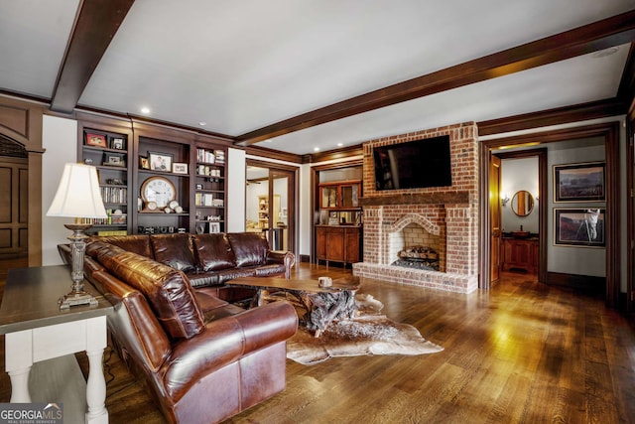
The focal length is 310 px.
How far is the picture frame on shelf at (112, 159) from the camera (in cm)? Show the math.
Edge pixels: (102, 158), (126, 160)
Actual size ≈ 38.3 cm
Apparent size = √((126 - 102)² + (160 - 158)²) = 24 px
Distance from the camera = focal length · actual size / apparent size = 310 · 38.3 / 24 = 494.7 cm
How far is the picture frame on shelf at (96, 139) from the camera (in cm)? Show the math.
Edge pixels: (84, 138), (107, 141)
Actual size ≈ 33.9 cm
Apparent size = √((107 - 84)² + (141 - 138)²) = 23 px
Distance from the camera = focal length · actual size / apparent size = 310 · 33.9 / 23 = 456.9 cm
